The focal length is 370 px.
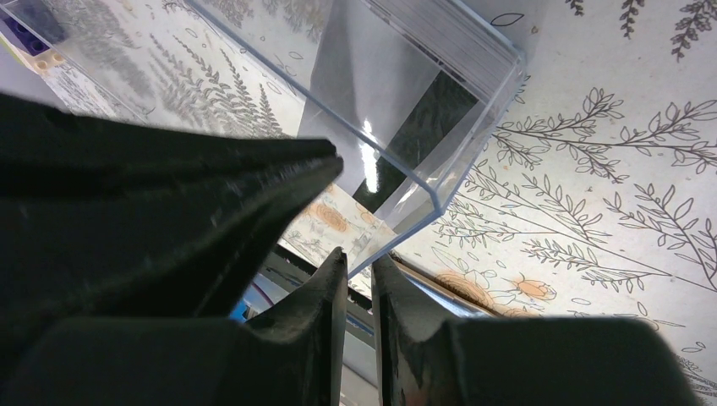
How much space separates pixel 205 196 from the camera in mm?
83

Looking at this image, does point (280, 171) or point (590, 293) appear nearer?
point (280, 171)

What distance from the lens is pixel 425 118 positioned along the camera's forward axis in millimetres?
121

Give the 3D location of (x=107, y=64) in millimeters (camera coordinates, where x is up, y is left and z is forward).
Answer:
(124, 222, 315)

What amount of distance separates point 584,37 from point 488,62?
0.025 meters

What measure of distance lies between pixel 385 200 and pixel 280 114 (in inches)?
3.57

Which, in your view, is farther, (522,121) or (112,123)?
(522,121)

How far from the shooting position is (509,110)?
0.125m

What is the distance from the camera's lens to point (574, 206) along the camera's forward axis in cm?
13.8

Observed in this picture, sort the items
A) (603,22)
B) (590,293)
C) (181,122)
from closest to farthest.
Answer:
(603,22) < (590,293) < (181,122)

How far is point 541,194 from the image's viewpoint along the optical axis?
0.467ft

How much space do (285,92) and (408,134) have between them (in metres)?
0.094

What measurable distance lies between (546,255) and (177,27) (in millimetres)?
230

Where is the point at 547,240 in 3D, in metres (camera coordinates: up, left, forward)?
(-0.015, -0.081, 0.159)

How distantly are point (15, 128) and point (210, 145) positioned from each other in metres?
0.038

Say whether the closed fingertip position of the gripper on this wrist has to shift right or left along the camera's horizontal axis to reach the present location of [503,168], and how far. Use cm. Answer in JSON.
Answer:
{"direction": "right", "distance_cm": 5.7}

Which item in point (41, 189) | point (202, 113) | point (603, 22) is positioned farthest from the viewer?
point (202, 113)

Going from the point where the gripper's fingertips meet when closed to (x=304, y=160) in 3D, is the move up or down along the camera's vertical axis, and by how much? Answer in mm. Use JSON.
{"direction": "up", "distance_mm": 33}

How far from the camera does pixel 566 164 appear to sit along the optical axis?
127 mm

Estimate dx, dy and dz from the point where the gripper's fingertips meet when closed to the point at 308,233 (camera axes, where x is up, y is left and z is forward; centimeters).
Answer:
(-0.5, 4.7, 17.6)

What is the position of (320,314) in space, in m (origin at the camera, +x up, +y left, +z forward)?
(-0.024, 0.009, 0.080)

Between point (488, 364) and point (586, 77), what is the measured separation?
103 millimetres

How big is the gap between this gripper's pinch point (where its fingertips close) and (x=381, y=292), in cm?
5.5

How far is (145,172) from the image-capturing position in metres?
0.078

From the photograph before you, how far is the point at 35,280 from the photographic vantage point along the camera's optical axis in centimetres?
4.8

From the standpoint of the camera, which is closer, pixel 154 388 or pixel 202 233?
pixel 154 388

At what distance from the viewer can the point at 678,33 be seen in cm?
8.5
